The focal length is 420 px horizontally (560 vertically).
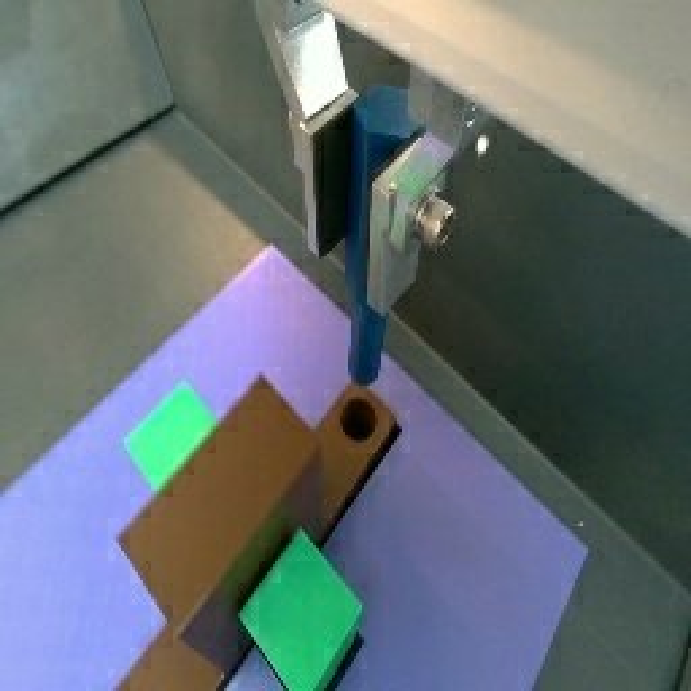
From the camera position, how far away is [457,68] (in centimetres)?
7.1

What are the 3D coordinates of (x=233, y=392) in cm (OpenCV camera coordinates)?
(-5.9, 2.0, 23.9)

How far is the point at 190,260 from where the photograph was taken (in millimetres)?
355

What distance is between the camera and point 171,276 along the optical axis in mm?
346

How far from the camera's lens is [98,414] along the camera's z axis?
231 millimetres

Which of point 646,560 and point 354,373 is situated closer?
point 354,373

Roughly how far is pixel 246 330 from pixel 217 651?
142 millimetres

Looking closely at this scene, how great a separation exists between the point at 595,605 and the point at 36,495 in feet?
1.024

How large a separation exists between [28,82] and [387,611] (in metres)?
0.445

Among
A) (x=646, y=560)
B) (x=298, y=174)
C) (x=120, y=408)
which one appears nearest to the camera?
(x=120, y=408)

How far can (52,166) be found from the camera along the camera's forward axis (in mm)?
386

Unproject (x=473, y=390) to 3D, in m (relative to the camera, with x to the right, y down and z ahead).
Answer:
(0.100, 0.025, 0.308)

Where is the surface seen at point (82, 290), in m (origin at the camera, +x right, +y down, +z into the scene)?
(-0.206, -0.033, 0.336)

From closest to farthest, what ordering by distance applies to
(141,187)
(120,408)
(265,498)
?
(265,498) → (120,408) → (141,187)

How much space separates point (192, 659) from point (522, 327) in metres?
0.231

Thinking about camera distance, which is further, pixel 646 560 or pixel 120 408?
pixel 646 560

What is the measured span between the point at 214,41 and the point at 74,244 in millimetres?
179

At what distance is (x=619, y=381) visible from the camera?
24.2 cm

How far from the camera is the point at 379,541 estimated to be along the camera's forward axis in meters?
0.206

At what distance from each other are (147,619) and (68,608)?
36 millimetres

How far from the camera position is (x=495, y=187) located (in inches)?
10.03

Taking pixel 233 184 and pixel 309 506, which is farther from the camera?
pixel 233 184

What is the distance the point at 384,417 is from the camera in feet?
0.739
